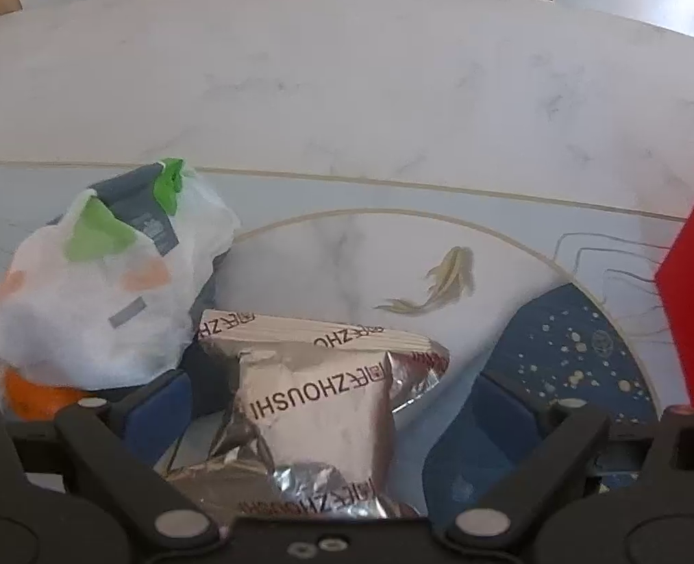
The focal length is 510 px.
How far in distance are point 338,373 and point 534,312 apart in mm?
120

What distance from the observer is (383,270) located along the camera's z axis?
0.738 feet

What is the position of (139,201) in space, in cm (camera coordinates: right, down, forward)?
(-8.2, -3.1, 18.8)

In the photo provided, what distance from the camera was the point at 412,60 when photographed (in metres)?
0.332

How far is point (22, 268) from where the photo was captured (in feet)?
0.484

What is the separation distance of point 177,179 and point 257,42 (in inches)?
8.17

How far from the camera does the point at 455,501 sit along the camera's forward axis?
16.3 cm

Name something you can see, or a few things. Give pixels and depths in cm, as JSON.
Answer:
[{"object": "white bag", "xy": [106, 297], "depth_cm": 15.9}, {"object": "silver foil snack packet", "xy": [318, 407], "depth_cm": 11.8}]

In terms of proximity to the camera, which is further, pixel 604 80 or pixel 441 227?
pixel 604 80

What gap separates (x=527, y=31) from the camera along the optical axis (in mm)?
364

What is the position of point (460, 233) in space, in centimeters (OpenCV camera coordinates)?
(5.4, -2.3, 23.6)

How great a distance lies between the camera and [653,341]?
0.196 meters

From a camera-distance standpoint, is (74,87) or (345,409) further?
(74,87)

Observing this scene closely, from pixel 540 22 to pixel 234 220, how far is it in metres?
0.330

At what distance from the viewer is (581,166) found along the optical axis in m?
0.264

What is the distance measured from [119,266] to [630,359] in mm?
203

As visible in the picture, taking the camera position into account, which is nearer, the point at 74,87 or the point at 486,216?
the point at 486,216

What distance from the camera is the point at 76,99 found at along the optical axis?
331 millimetres
